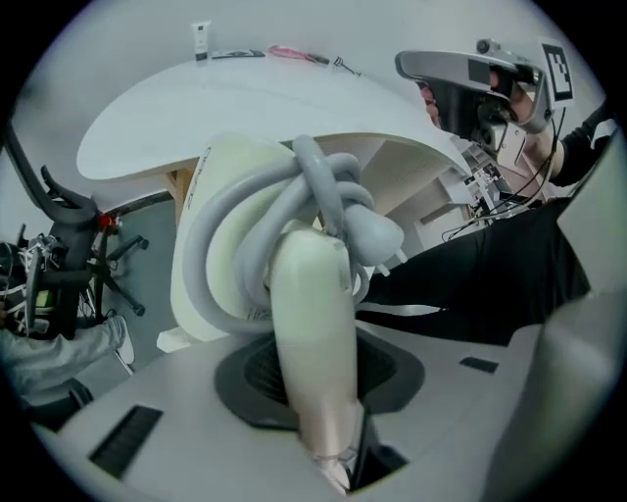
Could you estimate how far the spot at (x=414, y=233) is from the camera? 1.37 meters
